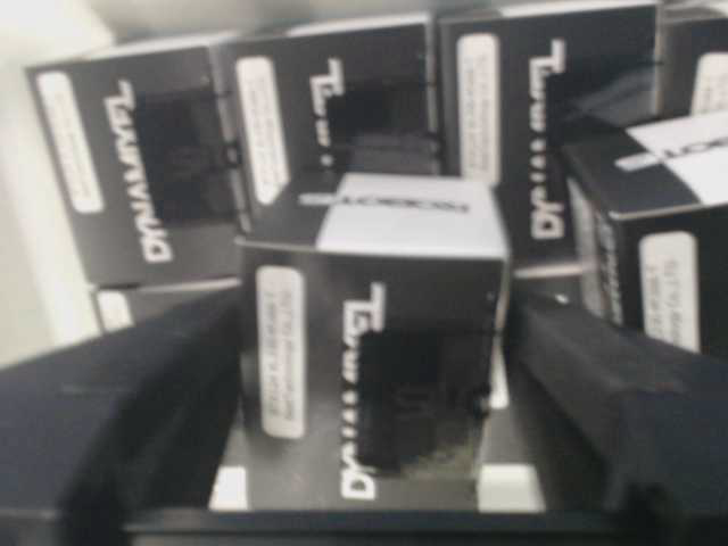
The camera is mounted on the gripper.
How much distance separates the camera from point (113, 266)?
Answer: 18.6cm.
